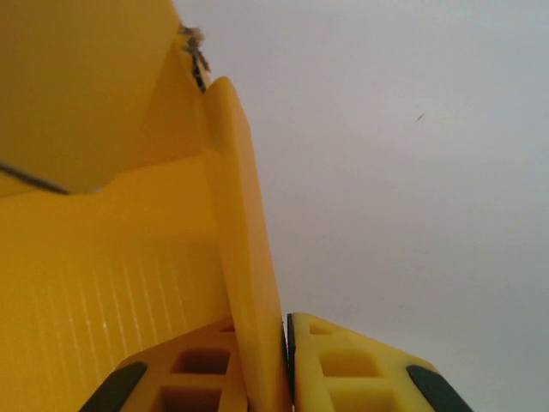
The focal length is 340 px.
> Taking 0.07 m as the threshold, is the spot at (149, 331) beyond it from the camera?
Yes
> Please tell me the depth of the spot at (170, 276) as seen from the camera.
It's about 0.156 m away.
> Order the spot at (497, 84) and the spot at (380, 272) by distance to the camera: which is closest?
It's the spot at (380, 272).
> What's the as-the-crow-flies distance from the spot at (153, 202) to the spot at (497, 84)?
That's roughly 0.229 m.
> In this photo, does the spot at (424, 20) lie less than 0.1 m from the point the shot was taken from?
No
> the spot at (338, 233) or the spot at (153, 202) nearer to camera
It's the spot at (153, 202).
